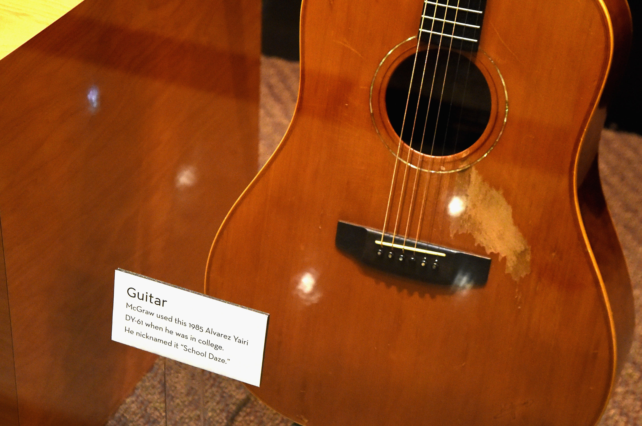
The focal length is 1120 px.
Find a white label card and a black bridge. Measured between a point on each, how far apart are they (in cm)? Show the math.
White label card: pixel (189, 327), depth: about 103.9 cm
Black bridge: pixel (413, 258), depth: about 105.5 cm
Offset in the image plane: about 21.9 cm
Depth offset = 105.5 - 103.9 = 1.6 cm
Total distance = sqrt(offset in the image plane^2 + depth offset^2) = sqrt(21.9^2 + 1.6^2) = 22.0 cm
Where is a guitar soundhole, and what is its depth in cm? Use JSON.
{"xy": [440, 108], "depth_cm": 104.6}
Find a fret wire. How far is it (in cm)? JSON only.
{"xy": [451, 22], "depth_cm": 97.7}
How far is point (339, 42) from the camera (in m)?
1.023
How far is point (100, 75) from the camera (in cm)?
111.5
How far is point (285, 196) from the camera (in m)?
1.084
